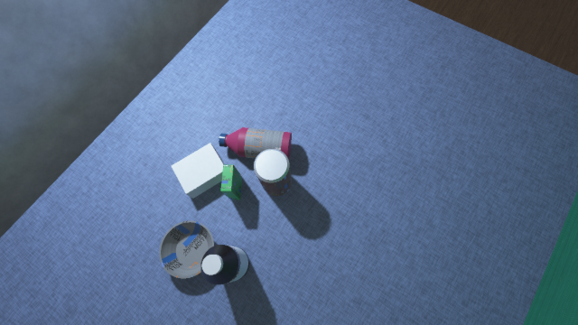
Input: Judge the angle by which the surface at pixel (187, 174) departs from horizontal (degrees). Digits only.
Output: 0
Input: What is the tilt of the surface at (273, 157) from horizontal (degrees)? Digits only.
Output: 0
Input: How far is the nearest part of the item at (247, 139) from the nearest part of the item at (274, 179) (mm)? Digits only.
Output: 7
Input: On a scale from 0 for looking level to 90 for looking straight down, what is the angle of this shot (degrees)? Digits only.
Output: 71
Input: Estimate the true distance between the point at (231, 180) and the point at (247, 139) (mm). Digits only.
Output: 99
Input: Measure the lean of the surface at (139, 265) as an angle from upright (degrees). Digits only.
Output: 90
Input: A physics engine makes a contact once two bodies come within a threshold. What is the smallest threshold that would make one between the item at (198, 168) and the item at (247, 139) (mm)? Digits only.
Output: 13
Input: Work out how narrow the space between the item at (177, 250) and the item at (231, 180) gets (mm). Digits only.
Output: 72
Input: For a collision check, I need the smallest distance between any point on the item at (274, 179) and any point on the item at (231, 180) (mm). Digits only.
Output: 46
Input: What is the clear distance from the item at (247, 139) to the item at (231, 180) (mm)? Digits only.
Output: 37
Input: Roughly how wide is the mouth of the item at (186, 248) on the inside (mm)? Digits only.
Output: 103
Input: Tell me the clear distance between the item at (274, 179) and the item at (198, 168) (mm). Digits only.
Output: 73
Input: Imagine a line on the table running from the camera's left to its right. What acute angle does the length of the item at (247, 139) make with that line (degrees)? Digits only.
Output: 8
